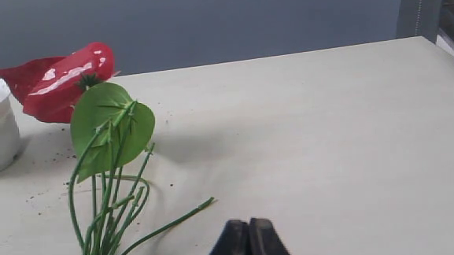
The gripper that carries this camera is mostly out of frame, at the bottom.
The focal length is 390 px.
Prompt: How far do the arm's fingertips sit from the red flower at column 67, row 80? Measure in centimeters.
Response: 34.3 cm

